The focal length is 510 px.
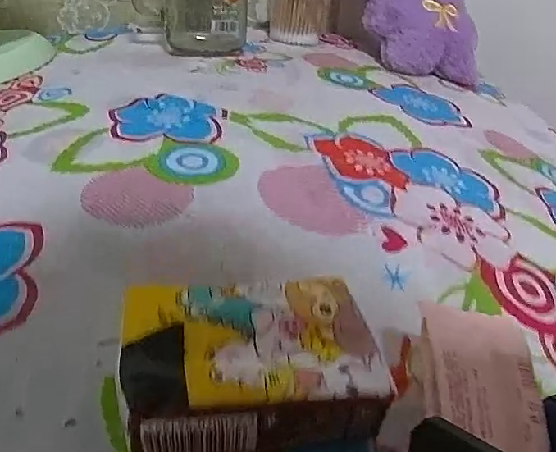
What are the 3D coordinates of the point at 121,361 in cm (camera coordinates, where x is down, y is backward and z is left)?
(3.5, -12.6, 4.1)

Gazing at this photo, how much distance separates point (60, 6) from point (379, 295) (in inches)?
19.64

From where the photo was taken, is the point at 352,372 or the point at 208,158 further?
the point at 208,158

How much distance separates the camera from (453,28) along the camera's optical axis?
48.8 cm

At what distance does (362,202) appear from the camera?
0.258 metres

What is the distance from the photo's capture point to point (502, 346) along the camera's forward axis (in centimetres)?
14.6

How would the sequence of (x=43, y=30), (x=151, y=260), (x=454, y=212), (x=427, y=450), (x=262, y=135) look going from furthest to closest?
(x=43, y=30), (x=262, y=135), (x=454, y=212), (x=151, y=260), (x=427, y=450)

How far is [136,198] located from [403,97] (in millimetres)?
280

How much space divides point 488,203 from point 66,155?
9.59 inches

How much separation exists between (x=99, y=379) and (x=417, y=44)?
18.10 inches

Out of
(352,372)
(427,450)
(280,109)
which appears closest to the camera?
(427,450)

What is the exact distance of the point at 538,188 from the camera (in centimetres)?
33.0

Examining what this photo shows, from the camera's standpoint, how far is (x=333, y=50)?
0.527 m

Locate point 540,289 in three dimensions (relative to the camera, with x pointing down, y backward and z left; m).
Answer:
(0.022, -0.227, -0.131)

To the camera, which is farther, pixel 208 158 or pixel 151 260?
pixel 208 158

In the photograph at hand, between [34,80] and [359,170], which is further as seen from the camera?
[34,80]

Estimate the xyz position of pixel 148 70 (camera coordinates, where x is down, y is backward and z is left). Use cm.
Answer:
(-13.4, -40.3, 10.0)

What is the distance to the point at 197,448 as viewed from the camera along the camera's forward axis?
0.400 ft

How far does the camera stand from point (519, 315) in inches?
8.18

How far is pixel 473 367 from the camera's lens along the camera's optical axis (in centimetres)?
13.8

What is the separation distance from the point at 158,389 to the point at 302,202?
146 millimetres

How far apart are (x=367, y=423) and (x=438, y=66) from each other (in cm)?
46.6

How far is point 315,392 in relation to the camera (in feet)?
0.412
